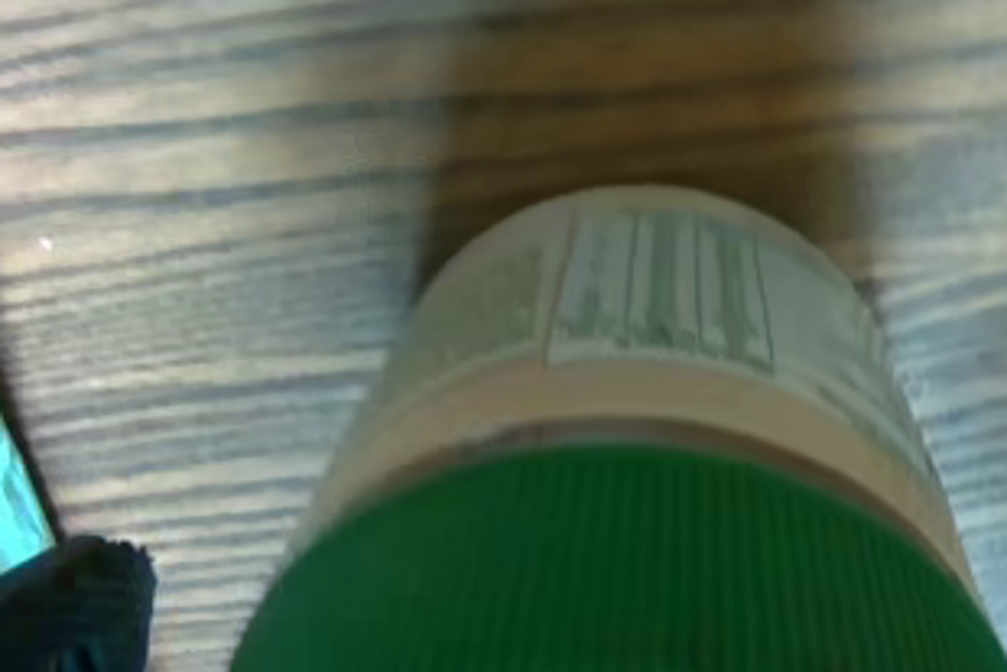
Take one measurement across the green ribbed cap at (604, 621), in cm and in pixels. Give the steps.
Real size ≈ 5.3 cm
Opposite edges: (255, 621), (986, 623)
Size in pixels = √((986 − 255)² + (623 − 621)²) = 731 px
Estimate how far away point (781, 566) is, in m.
0.068
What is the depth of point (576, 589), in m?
0.064
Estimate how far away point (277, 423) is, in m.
0.150
